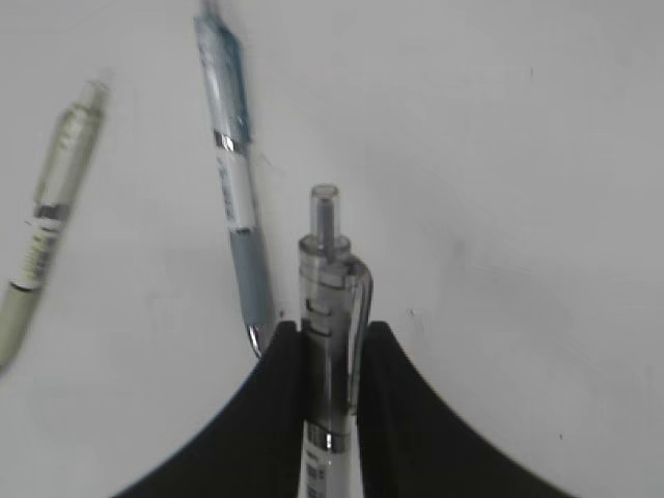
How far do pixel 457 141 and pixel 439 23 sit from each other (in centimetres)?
4.7

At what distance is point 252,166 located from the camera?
0.22 meters

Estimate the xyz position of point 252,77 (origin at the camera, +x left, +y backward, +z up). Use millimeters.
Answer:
(34, -214, 64)

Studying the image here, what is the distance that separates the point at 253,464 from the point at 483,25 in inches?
7.36

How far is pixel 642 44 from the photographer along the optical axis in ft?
0.64

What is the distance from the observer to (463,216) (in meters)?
0.21

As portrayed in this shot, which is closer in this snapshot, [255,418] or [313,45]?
[255,418]

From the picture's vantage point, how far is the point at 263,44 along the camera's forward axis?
211 mm

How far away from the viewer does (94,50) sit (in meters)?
0.22

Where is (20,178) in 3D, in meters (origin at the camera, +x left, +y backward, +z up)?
(0.142, -0.232, 0.023)

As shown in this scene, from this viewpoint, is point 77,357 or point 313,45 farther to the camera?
point 77,357

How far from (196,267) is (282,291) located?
1.58 inches

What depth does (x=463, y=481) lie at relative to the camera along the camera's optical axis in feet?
0.20

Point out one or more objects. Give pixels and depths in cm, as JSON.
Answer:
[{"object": "grey pen", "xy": [331, 259], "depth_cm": 10.3}, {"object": "blue pen", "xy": [233, 176], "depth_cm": 21.1}]

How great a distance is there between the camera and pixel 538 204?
208mm

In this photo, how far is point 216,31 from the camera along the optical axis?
0.672ft

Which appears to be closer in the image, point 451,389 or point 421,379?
point 421,379

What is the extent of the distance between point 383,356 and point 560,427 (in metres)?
0.16
